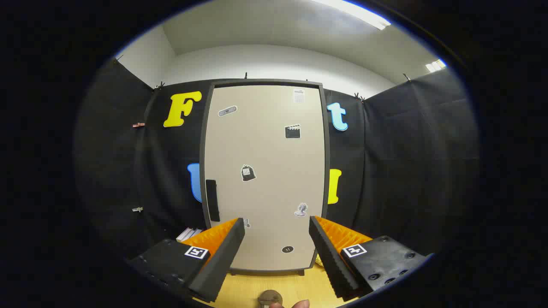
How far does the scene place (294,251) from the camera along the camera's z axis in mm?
356

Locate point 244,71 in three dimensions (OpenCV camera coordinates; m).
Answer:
(-0.264, -0.799, 0.881)

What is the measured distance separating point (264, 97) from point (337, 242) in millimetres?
412

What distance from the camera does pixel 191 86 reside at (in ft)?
2.558

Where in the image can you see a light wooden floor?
[274, 286]

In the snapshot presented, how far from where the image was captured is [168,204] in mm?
673

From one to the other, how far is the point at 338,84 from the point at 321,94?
0.913m

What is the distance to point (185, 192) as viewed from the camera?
724 mm

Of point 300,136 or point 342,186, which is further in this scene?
point 342,186

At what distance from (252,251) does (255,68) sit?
130.2 centimetres

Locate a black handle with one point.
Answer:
(213,199)

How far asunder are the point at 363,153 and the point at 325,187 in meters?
0.734

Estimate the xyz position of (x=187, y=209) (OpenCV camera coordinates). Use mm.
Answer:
(-570, 365, 710)

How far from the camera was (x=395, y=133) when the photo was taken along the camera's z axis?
0.635m

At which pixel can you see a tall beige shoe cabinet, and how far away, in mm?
[266,171], 362 mm

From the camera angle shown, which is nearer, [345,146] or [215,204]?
[215,204]

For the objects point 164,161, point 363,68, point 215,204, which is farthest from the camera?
point 363,68

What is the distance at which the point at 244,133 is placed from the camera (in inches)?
14.36

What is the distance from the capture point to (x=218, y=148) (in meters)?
0.361

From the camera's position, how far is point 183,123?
29.93 inches
